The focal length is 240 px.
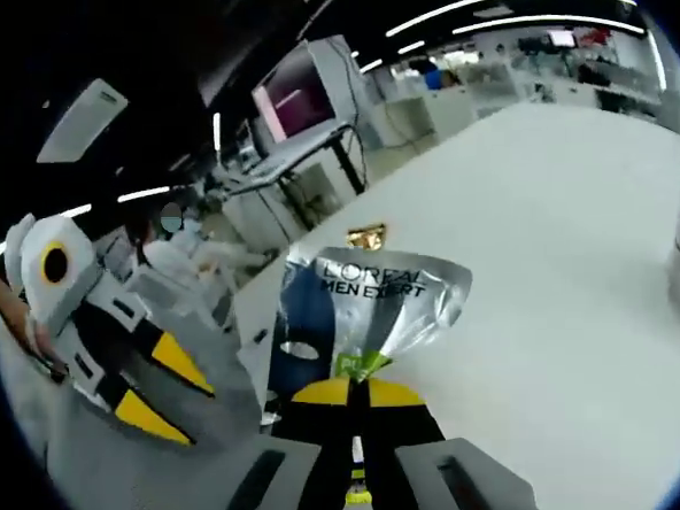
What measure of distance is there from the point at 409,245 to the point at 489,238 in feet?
0.314

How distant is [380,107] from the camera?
3021 mm

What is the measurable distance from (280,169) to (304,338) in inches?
15.95

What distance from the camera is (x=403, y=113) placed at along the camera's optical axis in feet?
9.651

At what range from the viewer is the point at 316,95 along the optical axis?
1.663ft

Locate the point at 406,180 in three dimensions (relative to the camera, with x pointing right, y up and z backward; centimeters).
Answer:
(12.3, 14.2, -43.5)

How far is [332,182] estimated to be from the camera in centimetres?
197.1

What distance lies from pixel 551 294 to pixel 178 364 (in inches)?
10.82

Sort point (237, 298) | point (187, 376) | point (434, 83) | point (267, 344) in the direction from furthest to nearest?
point (434, 83)
point (237, 298)
point (267, 344)
point (187, 376)

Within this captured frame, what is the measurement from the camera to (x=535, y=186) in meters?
0.243

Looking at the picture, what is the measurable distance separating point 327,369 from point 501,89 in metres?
2.099

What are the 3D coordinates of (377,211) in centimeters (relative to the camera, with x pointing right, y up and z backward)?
(6.0, 7.0, -38.7)

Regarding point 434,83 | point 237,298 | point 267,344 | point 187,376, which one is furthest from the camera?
point 434,83

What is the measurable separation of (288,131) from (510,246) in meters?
0.687

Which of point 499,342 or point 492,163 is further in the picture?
point 492,163

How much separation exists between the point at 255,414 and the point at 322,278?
166mm

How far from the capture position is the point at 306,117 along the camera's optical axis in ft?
1.910

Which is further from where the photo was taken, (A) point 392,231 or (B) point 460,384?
(A) point 392,231

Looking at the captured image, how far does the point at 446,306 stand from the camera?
11.2 centimetres

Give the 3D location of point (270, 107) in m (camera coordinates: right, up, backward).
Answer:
(-0.228, 0.467, -0.646)

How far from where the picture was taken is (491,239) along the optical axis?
22.1cm

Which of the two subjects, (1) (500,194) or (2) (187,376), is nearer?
(2) (187,376)

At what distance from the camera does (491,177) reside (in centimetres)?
31.1
